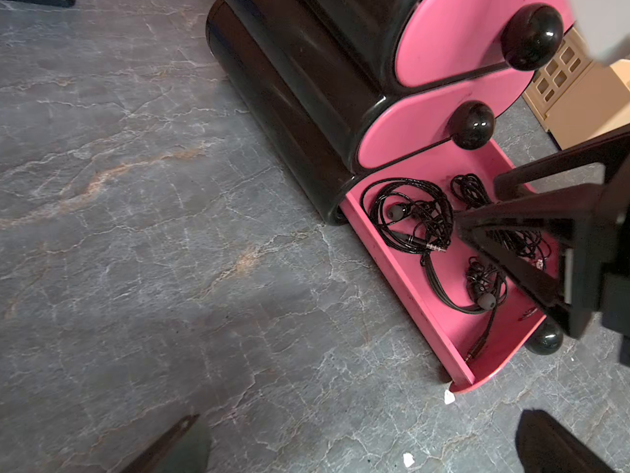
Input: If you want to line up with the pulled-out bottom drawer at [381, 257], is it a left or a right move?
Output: Right for the pulled-out bottom drawer at [381, 257].
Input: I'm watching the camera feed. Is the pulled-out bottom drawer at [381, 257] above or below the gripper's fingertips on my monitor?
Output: The pulled-out bottom drawer at [381, 257] appears above the gripper's fingertips in the photo.
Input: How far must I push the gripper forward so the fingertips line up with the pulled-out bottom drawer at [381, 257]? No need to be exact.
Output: 14 centimeters along the approach axis.
